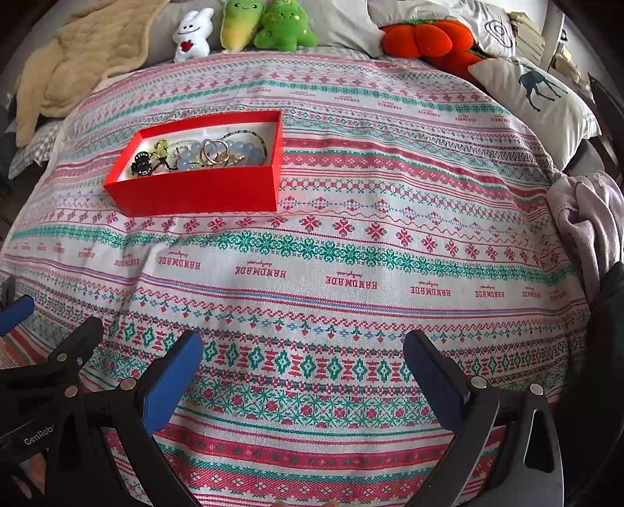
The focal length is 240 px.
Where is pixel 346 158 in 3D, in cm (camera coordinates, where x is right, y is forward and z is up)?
(4.7, 25.5, 12.0)

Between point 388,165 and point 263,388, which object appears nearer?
point 263,388

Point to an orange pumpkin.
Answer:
(421, 37)

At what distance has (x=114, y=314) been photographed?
164 millimetres

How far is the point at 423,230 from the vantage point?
21.1 cm

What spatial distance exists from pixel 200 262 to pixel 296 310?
0.091 metres

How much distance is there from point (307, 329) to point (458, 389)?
0.406ft

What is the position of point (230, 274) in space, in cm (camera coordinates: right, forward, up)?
(-6.1, 18.8, -0.9)

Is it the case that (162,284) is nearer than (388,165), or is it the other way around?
(162,284)

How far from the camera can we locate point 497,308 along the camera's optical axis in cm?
17.2

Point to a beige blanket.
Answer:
[81,58]

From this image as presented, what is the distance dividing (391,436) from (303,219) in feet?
0.618

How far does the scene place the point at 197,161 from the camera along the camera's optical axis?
202 mm

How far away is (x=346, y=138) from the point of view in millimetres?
266

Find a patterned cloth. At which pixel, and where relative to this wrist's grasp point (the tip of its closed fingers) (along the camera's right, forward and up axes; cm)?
(351, 242), offset (3.8, 7.2, 5.4)

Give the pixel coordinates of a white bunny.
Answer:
[191, 36]

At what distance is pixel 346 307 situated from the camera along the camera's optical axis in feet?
0.585

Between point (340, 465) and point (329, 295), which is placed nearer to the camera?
point (340, 465)

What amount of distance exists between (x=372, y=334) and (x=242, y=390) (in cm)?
10.3

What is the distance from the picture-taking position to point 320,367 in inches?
6.11

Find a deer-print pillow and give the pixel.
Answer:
(538, 93)

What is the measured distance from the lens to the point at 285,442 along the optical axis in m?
0.123
